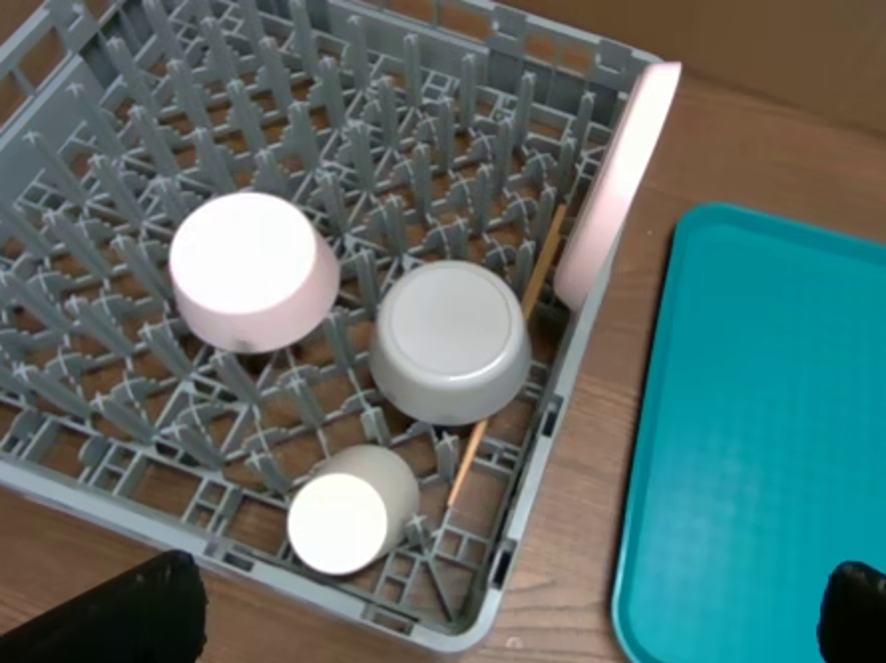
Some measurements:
Tell me whether the thin wooden stick seen at <538, 287> is left or right of the end effector. -> Right
is it lined up with the small cup seen at <448, 361> within 2 inches or not -> No
